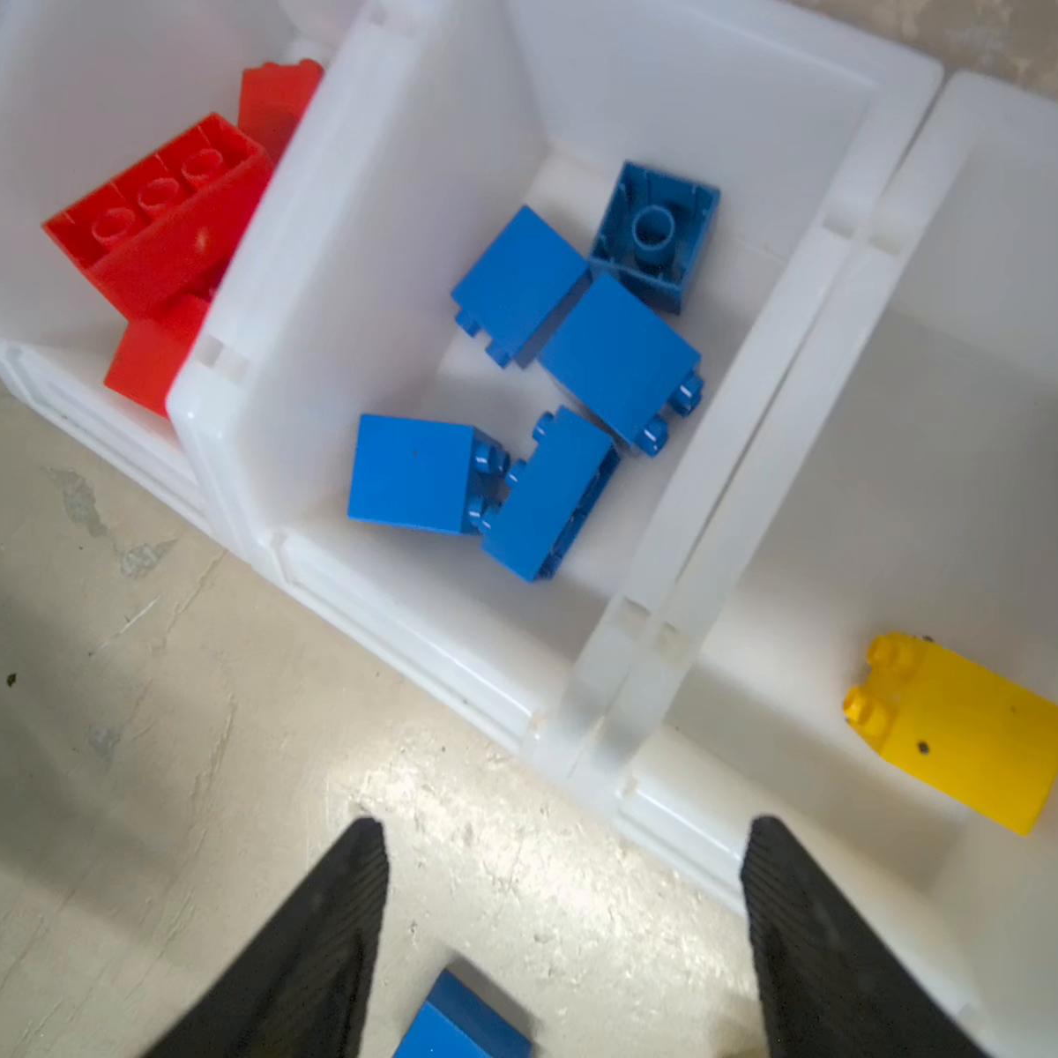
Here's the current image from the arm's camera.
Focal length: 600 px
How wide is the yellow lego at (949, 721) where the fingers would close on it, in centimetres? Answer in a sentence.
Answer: The width of the yellow lego at (949, 721) is 3.1 centimetres.
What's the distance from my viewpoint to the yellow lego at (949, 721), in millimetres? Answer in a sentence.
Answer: The distance between the lens and the yellow lego at (949, 721) is 154 millimetres.
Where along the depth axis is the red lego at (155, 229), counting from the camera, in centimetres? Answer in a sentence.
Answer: The estimated depth of the red lego at (155, 229) from the camera is 17.6 centimetres.
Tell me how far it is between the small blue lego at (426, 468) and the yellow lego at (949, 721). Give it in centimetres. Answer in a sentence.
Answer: In the real scene, the small blue lego at (426, 468) and the yellow lego at (949, 721) are separated by 15.8 centimetres, point to point.
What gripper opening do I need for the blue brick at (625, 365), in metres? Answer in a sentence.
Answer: Edge to edge, the blue brick at (625, 365) spans 0.032 metres.
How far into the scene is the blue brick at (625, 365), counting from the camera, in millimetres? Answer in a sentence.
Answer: The blue brick at (625, 365) appears at a camera distance of 175 millimetres.
